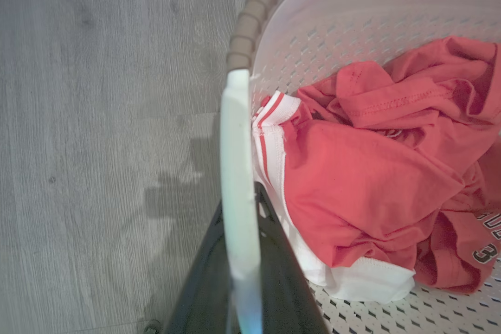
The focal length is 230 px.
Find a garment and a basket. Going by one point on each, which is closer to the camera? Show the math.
Garment: pixel (402, 194), depth: about 16.5 cm
Basket: pixel (299, 37), depth: about 13.1 cm
Depths: 13.1 < 16.5
Closer: basket
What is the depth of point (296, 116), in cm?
18.0
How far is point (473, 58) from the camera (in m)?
0.158
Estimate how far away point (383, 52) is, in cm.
16.6
